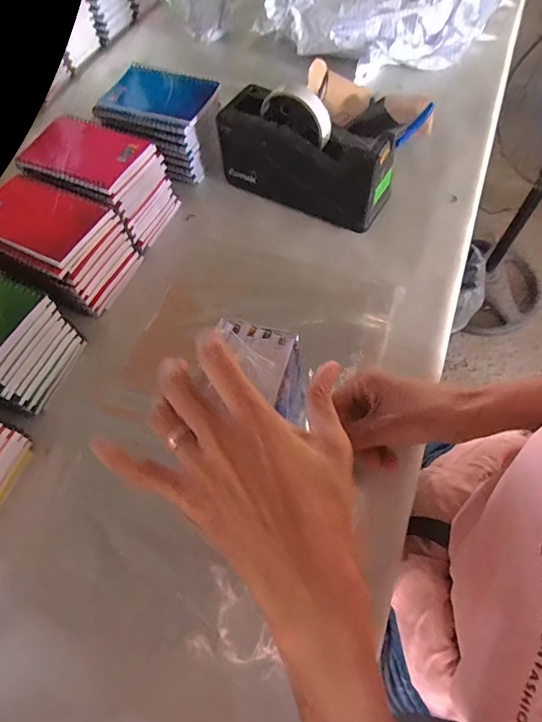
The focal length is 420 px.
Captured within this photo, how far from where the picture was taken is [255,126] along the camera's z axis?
458 millimetres

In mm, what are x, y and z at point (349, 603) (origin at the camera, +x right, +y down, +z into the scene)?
(37, 115, 198)

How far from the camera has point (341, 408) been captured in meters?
0.344

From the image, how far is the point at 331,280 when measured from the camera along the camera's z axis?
0.465 m

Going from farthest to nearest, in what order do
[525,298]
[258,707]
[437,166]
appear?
[525,298], [437,166], [258,707]

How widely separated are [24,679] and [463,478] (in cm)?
38.6

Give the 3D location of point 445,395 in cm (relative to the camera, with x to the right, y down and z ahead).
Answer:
(13.0, 2.6, 31.3)

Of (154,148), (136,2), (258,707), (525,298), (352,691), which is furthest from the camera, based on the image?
(525,298)

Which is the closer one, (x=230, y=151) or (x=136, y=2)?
(x=230, y=151)

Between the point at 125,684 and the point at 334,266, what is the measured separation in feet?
1.371

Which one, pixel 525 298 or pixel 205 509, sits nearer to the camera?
pixel 205 509

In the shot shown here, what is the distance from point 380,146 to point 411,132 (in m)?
0.178

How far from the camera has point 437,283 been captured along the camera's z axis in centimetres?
45.5

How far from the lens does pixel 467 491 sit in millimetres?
376

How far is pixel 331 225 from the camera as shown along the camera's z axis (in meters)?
0.498

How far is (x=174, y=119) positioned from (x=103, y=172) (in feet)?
0.366

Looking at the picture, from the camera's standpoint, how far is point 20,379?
0.373m

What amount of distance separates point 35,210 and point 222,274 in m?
0.195

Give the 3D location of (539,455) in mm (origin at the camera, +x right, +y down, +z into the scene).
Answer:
(154, 55, 241)

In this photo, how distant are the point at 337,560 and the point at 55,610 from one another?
0.255m

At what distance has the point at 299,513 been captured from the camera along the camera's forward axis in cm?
20.5

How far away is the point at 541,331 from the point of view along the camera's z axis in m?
1.283

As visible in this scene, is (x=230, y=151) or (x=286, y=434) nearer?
(x=286, y=434)
